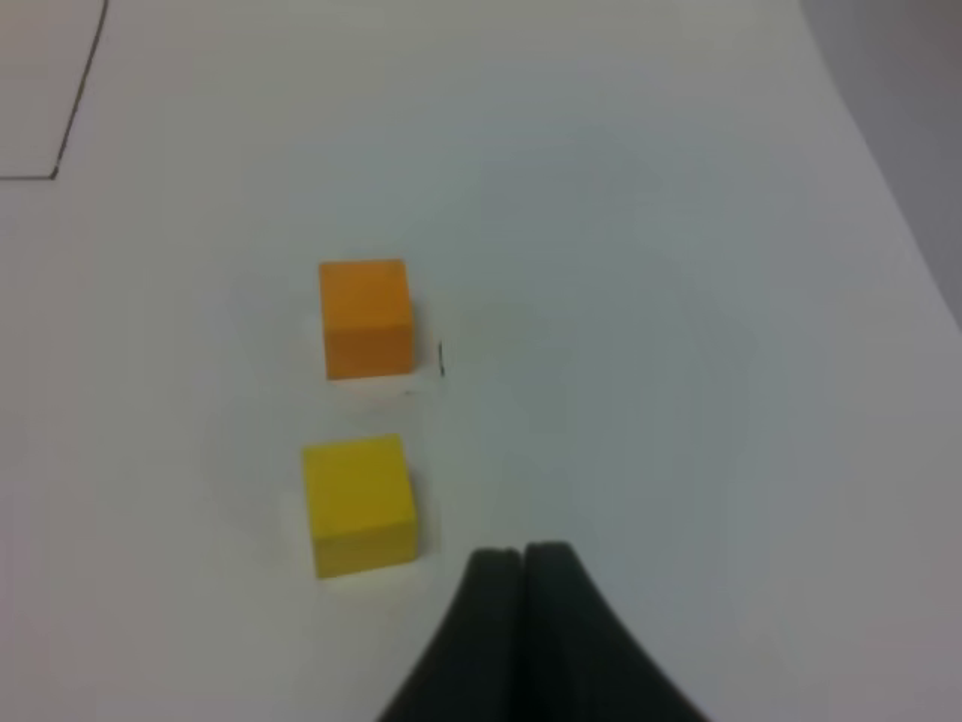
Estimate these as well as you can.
**Question:** Give me the range from the camera to the yellow cube @ column 358, row 504.
A: 17 centimeters
B: 8 centimeters
C: 36 centimeters
D: 4 centimeters
**Answer:** C

**Question:** How about the orange cube @ column 364, row 316, does it exceed 2 centimeters across?
A: No
B: Yes
**Answer:** B

**Question:** Let's figure out how wide the yellow cube @ column 358, row 504 is.
A: 4 centimeters
B: 3 centimeters
C: 6 centimeters
D: 2 centimeters
**Answer:** A

